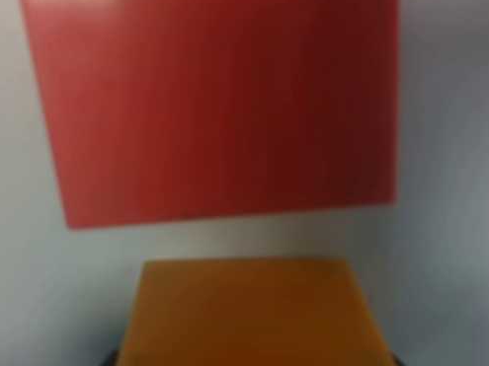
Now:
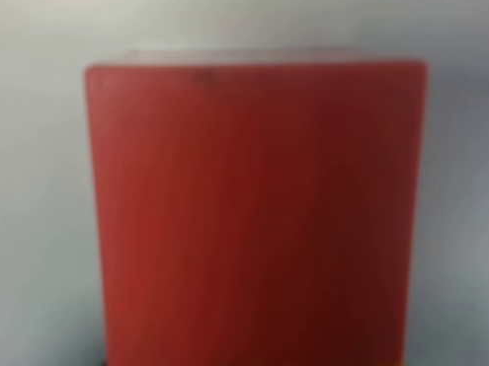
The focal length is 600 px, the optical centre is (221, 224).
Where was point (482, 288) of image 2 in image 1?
[483, 176]
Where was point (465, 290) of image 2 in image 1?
[465, 179]
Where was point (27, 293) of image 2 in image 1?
out of view
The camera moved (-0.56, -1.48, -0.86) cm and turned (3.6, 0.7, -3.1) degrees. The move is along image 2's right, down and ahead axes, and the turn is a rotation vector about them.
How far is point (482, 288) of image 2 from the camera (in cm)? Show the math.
Match in image 1: (483, 176)
Lens distortion: small
Without the rotation = (483, 176) rotated by (-3.6, -0.7, 3.1) degrees = (475, 228)
Parallax in y = 228 - 288 = -60 px
Pixels from centre = 228 - 224 = 4 px
Depth = (focal length * move down - pixels from centre * move ahead) / parallax = (600 * (-1.48) - 4 * (-0.86)) / (-60) = (-888 - (-3.44)) / (-60) = -884.56 / (-60) = 14.7 cm
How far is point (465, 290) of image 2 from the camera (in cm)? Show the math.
Match in image 1: (465, 179)
Lens distortion: small
Without the rotation = (465, 179) rotated by (-3.6, -0.7, 3.1) degrees = (457, 230)
Parallax in y = 230 - 290 = -60 px
Pixels from centre = 230 - 224 = 6 px
Depth = (focal length * move down - pixels from centre * move ahead) / parallax = (600 * (-1.48) - 6 * (-0.86)) / (-60) = (-888 - (-5.16)) / (-60) = -882.84 / (-60) = 14.7 cm
